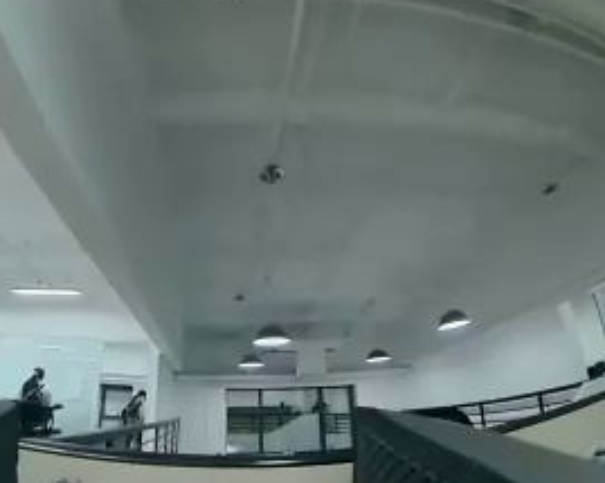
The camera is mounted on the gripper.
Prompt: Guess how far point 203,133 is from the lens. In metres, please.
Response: about 2.99m

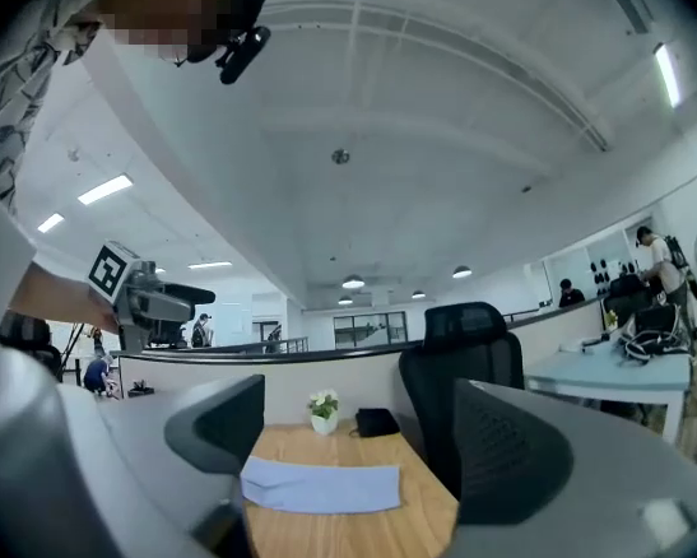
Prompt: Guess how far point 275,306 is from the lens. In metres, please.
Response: about 5.31m

